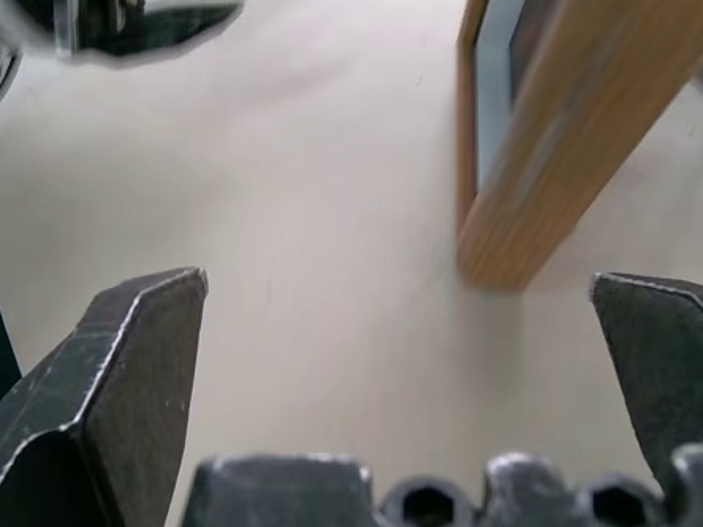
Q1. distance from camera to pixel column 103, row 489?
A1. 6.1 cm.

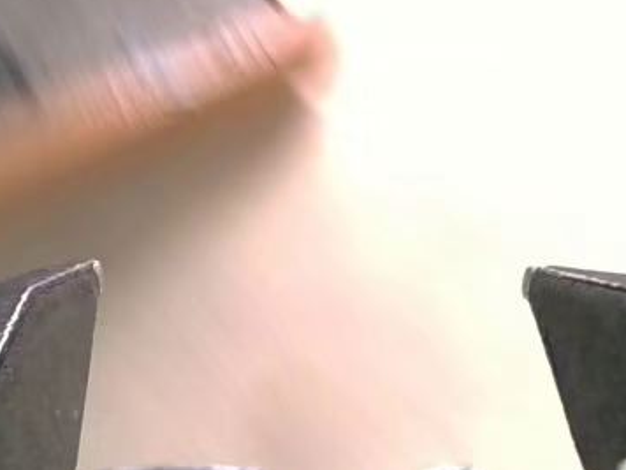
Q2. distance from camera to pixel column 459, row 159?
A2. 19.3 cm.

